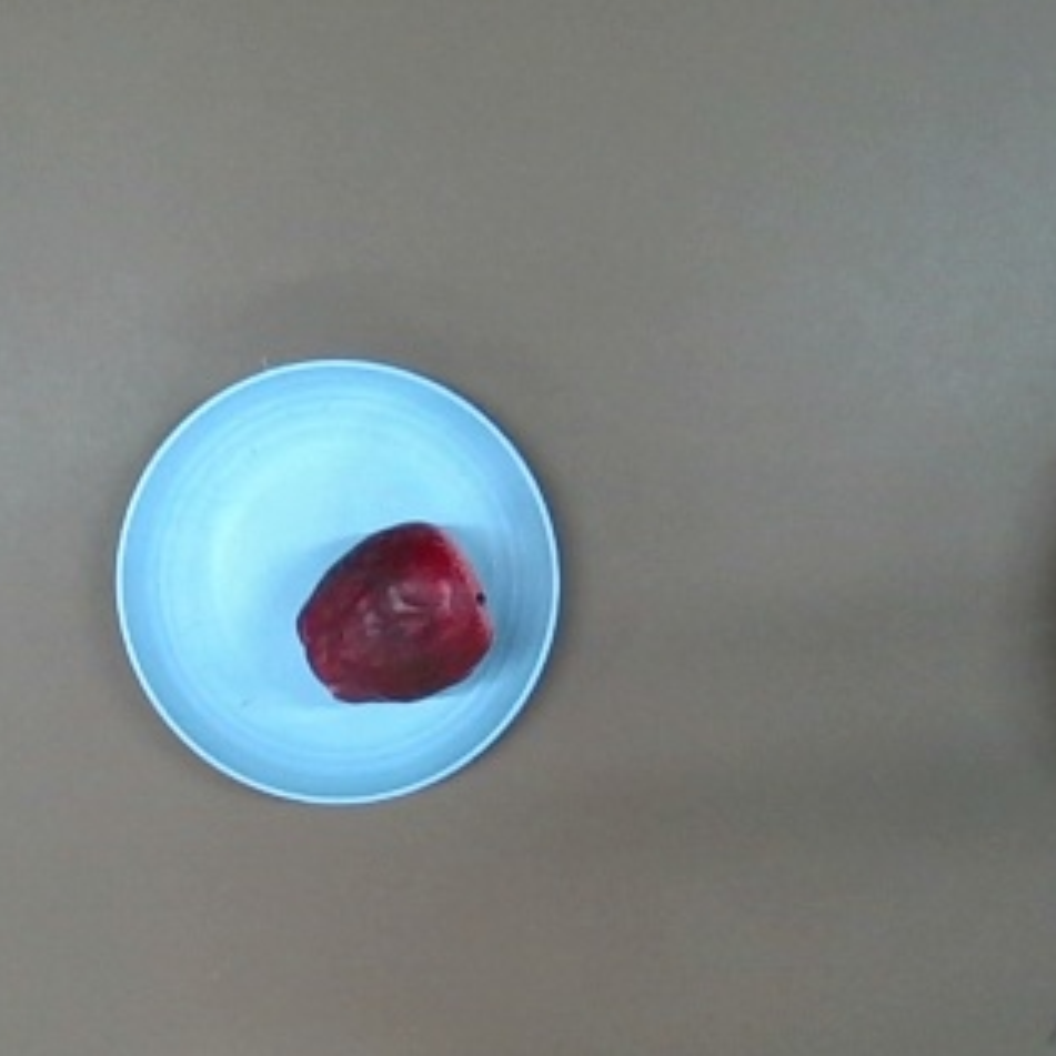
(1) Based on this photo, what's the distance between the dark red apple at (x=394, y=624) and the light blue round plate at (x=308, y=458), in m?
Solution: 0.097
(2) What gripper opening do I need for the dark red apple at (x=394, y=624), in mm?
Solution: 79
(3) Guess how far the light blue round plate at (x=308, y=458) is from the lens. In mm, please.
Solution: 590
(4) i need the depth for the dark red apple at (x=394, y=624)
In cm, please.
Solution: 54.7
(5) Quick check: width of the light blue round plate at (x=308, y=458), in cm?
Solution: 19.8
